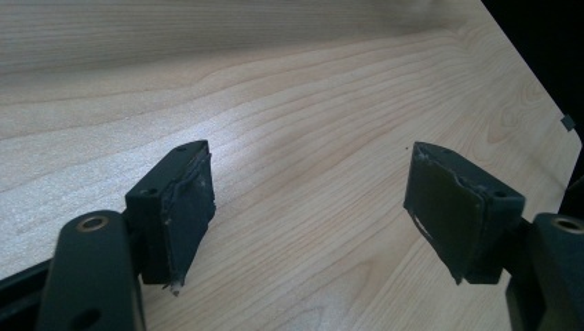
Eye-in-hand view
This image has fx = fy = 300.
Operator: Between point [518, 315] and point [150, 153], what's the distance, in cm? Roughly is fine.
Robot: 13cm
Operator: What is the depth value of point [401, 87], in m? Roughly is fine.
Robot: 0.25m
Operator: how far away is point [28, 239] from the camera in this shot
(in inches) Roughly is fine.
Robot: 4in
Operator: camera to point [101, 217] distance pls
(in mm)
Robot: 71mm
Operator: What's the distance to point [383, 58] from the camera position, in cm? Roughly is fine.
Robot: 25cm
